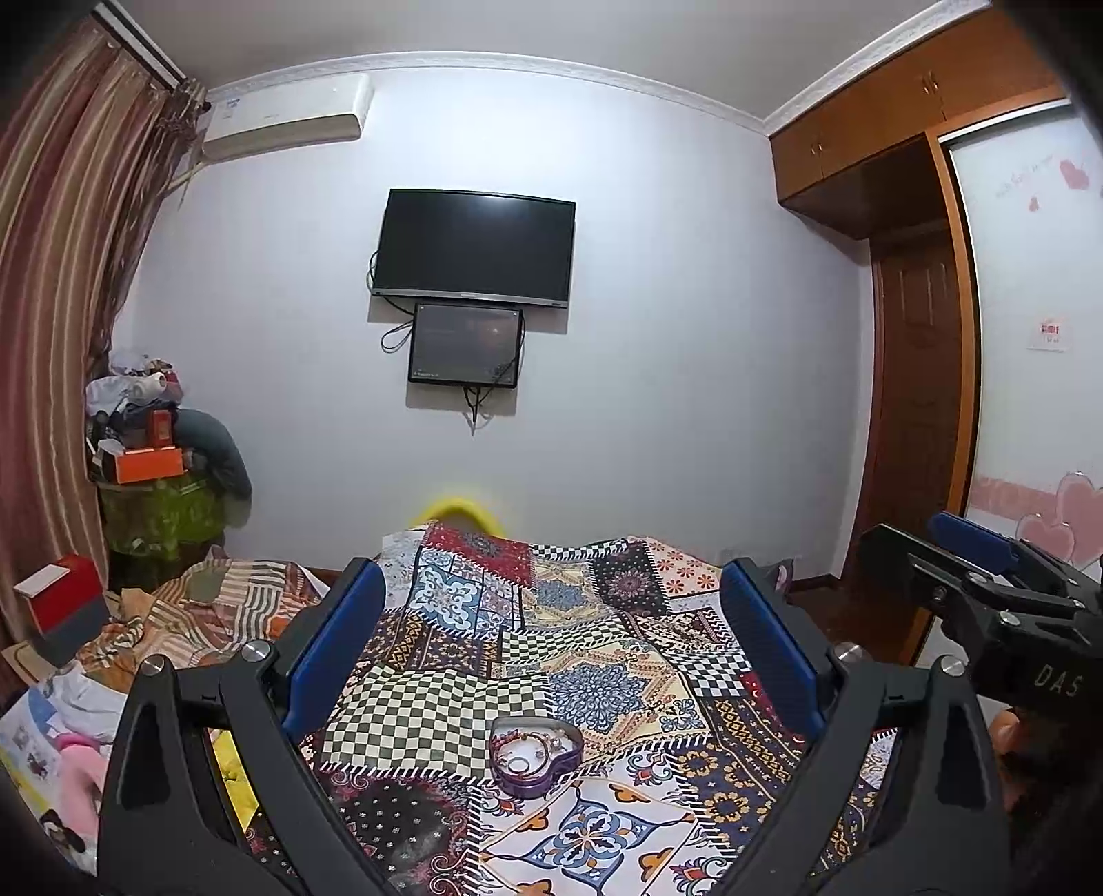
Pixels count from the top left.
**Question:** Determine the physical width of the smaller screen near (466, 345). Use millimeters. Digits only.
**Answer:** 403

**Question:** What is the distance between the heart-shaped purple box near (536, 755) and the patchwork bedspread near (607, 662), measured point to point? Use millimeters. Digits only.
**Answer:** 207

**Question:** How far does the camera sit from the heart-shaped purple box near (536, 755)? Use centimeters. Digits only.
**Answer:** 34.3

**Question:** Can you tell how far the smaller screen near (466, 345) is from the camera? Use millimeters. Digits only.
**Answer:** 1455

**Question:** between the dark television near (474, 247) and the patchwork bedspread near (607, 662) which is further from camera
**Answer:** dark television

